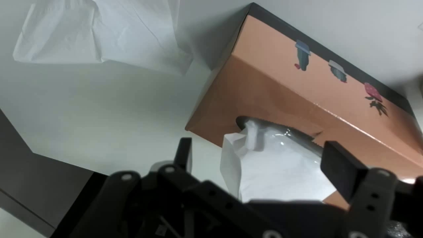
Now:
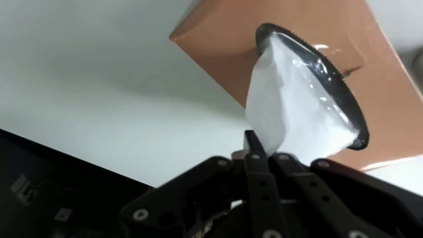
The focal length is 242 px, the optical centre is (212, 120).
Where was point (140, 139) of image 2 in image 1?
[198, 174]
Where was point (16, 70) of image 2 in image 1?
[107, 138]
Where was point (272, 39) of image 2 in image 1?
[247, 123]
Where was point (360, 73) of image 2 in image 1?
[324, 135]
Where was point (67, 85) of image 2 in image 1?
[140, 143]
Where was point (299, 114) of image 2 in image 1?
[274, 177]
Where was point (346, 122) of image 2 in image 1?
hidden
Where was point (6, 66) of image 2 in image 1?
[101, 136]
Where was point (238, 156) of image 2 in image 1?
on the gripper
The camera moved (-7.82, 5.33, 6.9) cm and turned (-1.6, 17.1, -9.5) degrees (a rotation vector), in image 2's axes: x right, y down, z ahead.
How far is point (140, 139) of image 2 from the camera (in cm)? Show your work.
In image 1: (198, 174)
Lens distortion: small
Corrected for the turn = (198, 174) rotated by (1.6, -17.1, 9.5) degrees = (114, 161)
Parallax in x = 114 - 140 = -26 px
Pixels from centre = 114 - 212 = -98 px
Depth = (focal length * move right - pixels from centre * move ahead) / parallax = (242 * (-7.82) - (-98) * 6.9) / (-26) = (-1892.44 - (-676.2)) / (-26) = -1216.24 / (-26) = 46.8 cm
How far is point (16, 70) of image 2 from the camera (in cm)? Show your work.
In image 1: (107, 138)
Lens distortion: small
Corrected for the turn = (107, 138) rotated by (1.6, -17.1, 9.5) degrees = (4, 106)
Parallax in y = 106 - 70 = 36 px
Pixels from centre = 106 - 120 = -14 px
Depth = (focal length * move down - pixels from centre * move ahead) / parallax = (242 * 5.33 - (-14) * 6.9) / 36 = (1289.86 - (-96.6)) / 36 = 1386.46 / 36 = 38.5 cm
